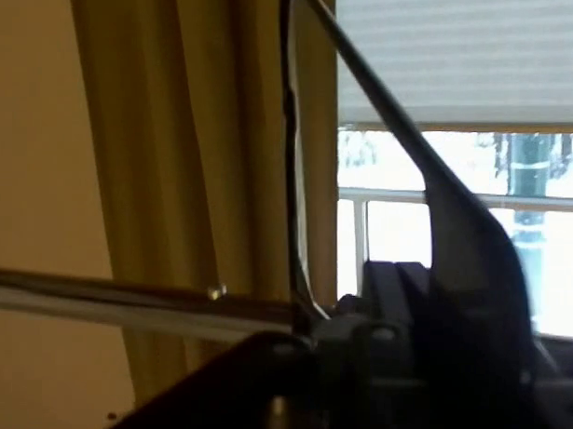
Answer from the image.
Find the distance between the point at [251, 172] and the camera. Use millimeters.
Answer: Roughly 1220 mm.
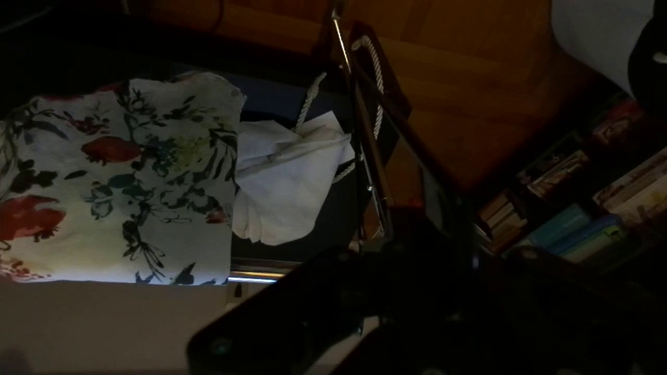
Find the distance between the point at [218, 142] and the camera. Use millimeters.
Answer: Roughly 420 mm.
